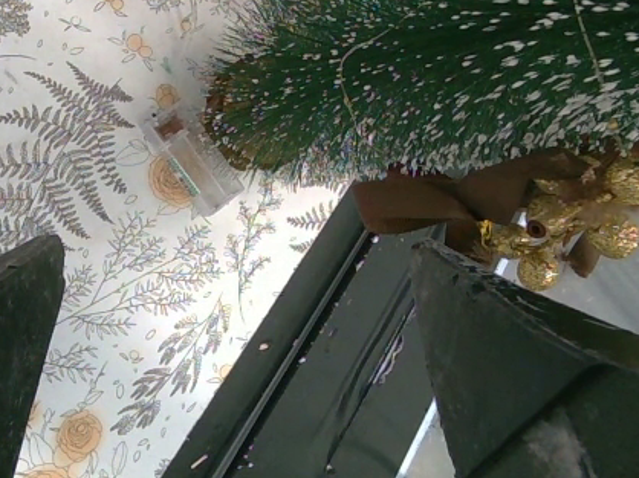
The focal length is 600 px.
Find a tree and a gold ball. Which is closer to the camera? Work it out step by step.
Tree: at (541, 12), depth ~ 14.2 cm
Gold ball: at (616, 237), depth ~ 17.9 cm
Compare the depths: 14.2 < 17.9
Answer: tree
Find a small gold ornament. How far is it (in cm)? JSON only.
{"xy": [633, 180], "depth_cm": 16.8}
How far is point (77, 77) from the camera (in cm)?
39.5
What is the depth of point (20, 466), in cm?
34.7
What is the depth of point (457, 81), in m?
0.164
